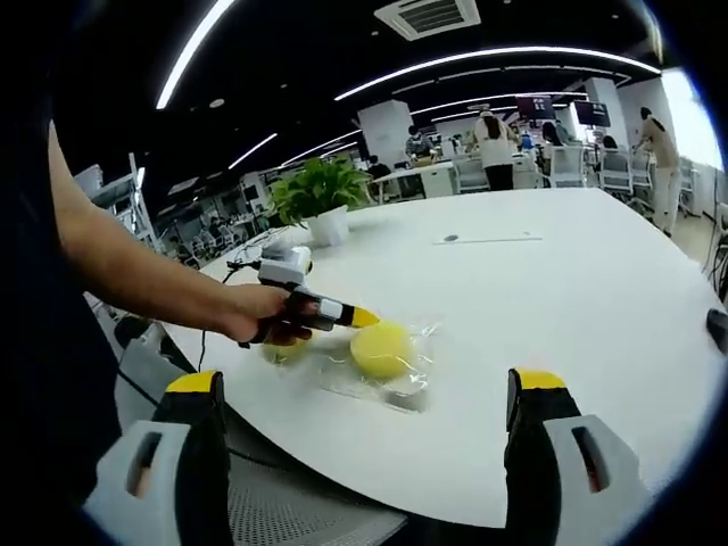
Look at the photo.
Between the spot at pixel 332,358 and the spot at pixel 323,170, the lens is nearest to the spot at pixel 332,358.
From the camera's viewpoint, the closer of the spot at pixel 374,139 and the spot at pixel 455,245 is the spot at pixel 455,245.
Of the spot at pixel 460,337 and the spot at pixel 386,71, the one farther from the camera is the spot at pixel 386,71.
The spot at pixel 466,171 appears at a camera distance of 2823 mm.
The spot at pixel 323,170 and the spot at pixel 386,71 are 3787 mm apart.
